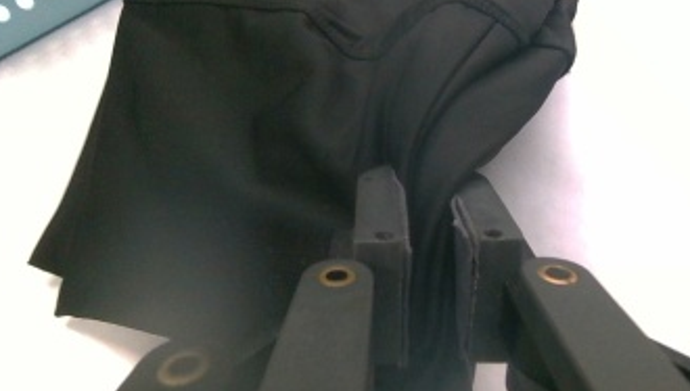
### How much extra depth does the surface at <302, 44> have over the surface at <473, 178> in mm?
65 millimetres.

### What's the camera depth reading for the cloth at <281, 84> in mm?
171 millimetres.

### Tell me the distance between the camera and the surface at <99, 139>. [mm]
185 millimetres.

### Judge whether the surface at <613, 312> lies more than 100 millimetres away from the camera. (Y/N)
N.

